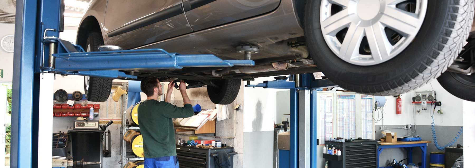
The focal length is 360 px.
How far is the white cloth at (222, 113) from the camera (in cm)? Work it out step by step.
Edge pixels: (222, 104), (222, 120)
Physical size ~ 27.8 cm
Apparent size = 120 - 104 = 16 px
Depth = focal length * physical size / apparent size = 360 * 27.8 / 16 = 625.5 cm
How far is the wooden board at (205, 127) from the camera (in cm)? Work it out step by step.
Edge pixels: (194, 131), (215, 130)
Physical size ~ 39.0 cm
Apparent size = sqrt((215 - 194)**2 + (131 - 130)**2) = 21 px
Depth = focal length * physical size / apparent size = 360 * 39.0 / 21 = 668.6 cm
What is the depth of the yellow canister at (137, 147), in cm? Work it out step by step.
Edge pixels: (137, 135), (139, 157)
Physical size ~ 33.7 cm
Apparent size = sqrt((139 - 137)**2 + (157 - 135)**2) = 22 px
Depth = focal length * physical size / apparent size = 360 * 33.7 / 22 = 551.5 cm
